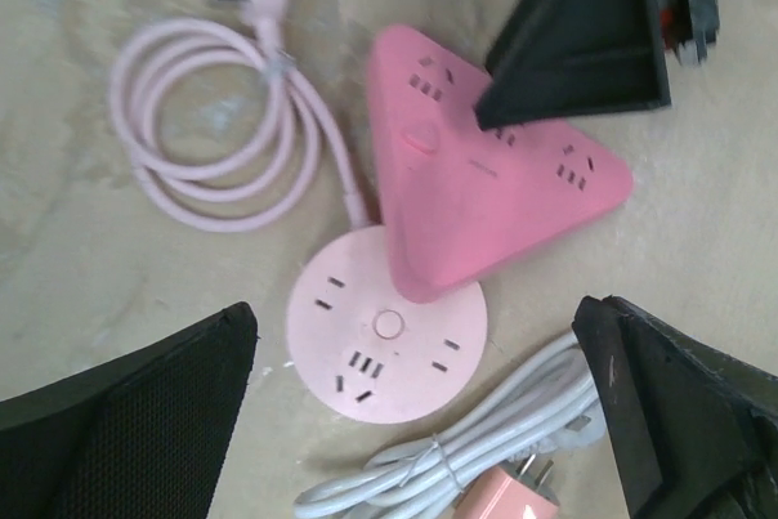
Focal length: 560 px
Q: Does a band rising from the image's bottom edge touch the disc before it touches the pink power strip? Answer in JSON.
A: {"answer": "yes"}
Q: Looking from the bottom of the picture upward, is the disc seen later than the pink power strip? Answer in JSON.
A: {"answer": "no"}
